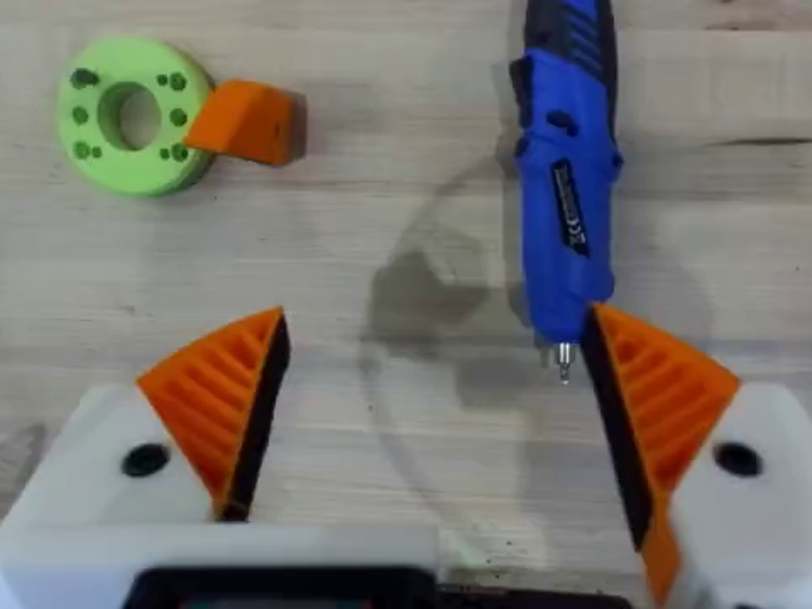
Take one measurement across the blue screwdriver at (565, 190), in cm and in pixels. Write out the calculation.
Physical span ≈ 4.5 cm
Edges: (523, 192), (611, 188)
Apparent span = √((611 - 523)² + (192 - 188)²) = 88 px
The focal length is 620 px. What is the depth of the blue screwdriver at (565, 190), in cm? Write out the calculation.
Depth = focal length × physical span / apparent span = 620 × 4.5 / 88 = 31.7 cm
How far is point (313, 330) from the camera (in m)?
0.375
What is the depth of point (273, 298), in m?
0.375
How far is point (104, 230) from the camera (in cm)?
37.8
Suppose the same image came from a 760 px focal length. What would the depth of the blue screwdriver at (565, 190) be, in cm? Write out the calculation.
Depth = focal length × physical span / apparent span = 760 × 4.5 / 88 = 38.9 cm
